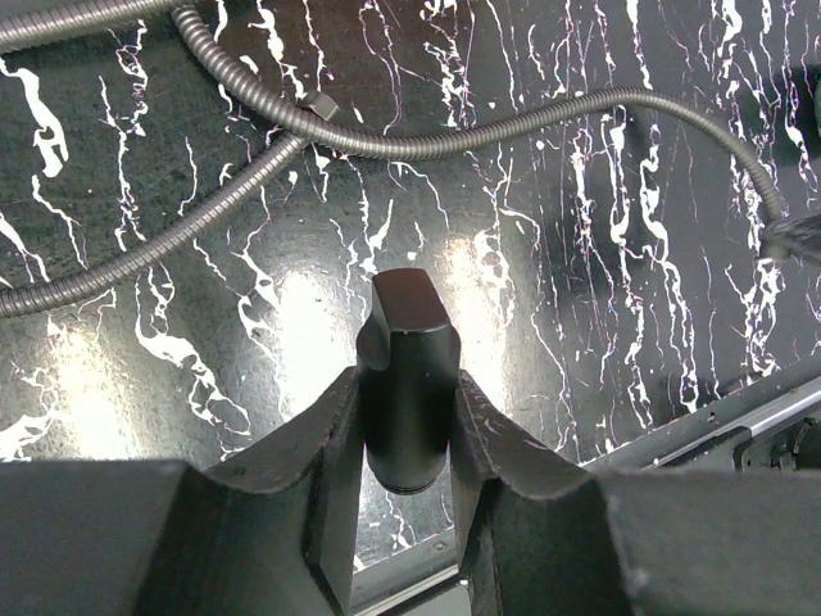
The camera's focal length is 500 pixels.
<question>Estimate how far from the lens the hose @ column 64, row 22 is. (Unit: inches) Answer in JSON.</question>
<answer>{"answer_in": 9.7}</answer>
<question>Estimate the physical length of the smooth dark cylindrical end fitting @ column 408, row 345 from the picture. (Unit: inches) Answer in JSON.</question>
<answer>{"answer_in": 2.4}</answer>
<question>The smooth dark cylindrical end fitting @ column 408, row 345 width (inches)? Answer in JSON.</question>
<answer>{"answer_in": 0.9}</answer>
